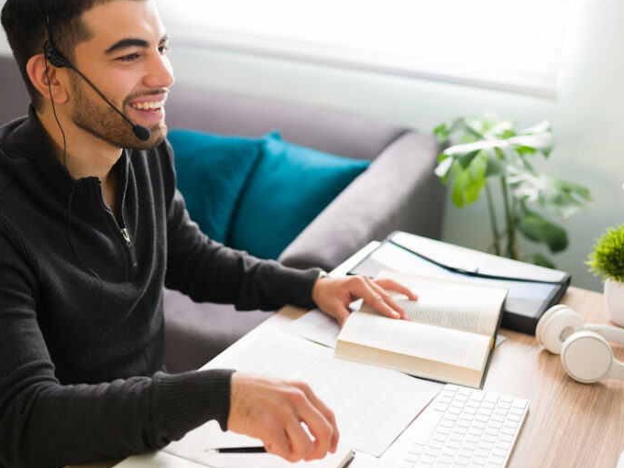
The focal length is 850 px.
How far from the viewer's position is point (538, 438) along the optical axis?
1.12m

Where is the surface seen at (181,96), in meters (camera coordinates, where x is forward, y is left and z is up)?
(2.81, 0.43, 0.46)

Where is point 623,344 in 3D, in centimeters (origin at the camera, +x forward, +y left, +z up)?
(140, -51, -18)

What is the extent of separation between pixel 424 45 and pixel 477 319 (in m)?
1.42

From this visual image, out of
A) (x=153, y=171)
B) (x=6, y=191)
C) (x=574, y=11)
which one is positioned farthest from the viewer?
(x=574, y=11)

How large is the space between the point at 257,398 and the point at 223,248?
0.69 metres

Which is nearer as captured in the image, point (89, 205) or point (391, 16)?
point (89, 205)

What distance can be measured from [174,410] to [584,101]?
1.81 metres

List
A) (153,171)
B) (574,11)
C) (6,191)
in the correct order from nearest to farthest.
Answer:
1. (6,191)
2. (153,171)
3. (574,11)

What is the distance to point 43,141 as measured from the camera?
1228mm

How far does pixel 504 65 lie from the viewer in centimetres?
251

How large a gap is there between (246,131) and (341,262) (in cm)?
89

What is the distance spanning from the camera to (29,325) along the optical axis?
1070 mm

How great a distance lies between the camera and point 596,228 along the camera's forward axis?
248 cm

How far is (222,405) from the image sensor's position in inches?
38.4

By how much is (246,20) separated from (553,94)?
1.04 m

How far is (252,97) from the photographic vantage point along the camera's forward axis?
278 centimetres

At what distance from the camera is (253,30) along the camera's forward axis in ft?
9.26

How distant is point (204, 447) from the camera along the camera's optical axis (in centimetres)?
103

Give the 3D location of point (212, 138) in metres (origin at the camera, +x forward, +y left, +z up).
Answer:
(2.52, 0.30, 0.28)

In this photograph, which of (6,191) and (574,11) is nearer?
(6,191)

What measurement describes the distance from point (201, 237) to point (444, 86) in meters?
1.24

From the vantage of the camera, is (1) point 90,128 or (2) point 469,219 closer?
(1) point 90,128
